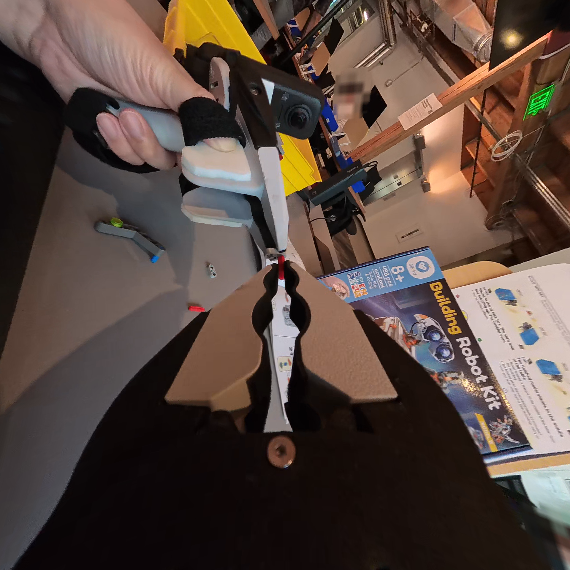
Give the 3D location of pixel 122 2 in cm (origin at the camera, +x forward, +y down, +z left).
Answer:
(13.2, -15.6, 9.0)

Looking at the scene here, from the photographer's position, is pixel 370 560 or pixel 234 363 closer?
pixel 370 560

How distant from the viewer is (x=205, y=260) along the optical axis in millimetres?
269

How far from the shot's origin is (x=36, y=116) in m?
0.156

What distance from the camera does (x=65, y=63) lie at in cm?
13.7

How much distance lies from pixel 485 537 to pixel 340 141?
9.856 ft

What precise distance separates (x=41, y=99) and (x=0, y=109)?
33 millimetres

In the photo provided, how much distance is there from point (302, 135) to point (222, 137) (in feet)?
0.425

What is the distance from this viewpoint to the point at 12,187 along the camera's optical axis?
13.3 cm

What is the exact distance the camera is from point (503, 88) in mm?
3744

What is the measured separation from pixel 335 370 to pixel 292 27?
4931 mm

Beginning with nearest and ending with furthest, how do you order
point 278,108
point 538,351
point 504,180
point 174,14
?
point 278,108, point 174,14, point 538,351, point 504,180

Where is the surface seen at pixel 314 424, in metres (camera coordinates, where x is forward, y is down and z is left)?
(0.263, 0.153, -0.033)

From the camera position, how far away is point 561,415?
14.78 inches

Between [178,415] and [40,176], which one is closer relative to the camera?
[178,415]

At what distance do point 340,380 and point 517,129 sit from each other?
17.139 ft

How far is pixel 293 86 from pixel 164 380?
0.248 m

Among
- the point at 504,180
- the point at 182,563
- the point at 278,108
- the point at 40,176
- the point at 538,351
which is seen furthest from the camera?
the point at 504,180

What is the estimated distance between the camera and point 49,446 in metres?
0.122

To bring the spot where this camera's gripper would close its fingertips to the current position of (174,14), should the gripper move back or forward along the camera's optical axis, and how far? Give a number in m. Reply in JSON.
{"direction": "forward", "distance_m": 0.183}

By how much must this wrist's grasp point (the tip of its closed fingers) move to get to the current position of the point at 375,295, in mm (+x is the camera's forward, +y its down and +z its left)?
(268, 32, -161)

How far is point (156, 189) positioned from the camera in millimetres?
247

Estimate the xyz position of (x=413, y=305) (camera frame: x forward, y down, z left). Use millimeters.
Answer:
(404, 34, -218)

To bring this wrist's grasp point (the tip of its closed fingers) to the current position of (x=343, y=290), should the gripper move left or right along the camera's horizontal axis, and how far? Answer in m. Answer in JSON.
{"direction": "right", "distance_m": 0.109}

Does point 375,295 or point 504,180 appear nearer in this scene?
point 375,295

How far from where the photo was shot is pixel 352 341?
81mm

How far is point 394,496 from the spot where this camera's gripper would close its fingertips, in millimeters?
123
